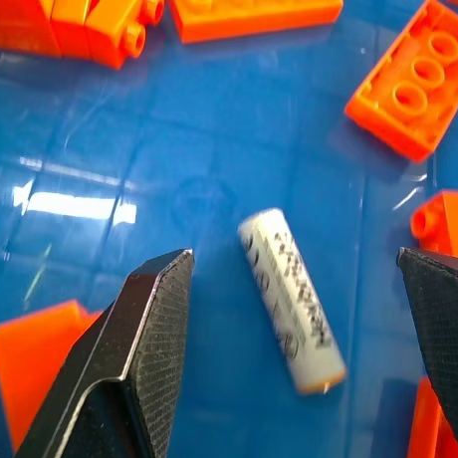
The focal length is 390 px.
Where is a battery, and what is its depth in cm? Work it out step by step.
Position in the image: (299, 321)
Edge pixels: (256, 214), (326, 390)
Size in pixels = √((326 − 256)² + (390 − 214)²) = 189 px
Physical size ≈ 5.1 cm
Distance = focal length × physical size ÷ size in pixels = 390 × 5.1 ÷ 189 = 10.5 cm
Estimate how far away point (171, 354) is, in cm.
7.7
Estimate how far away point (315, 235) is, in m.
0.124
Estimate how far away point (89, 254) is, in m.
0.112
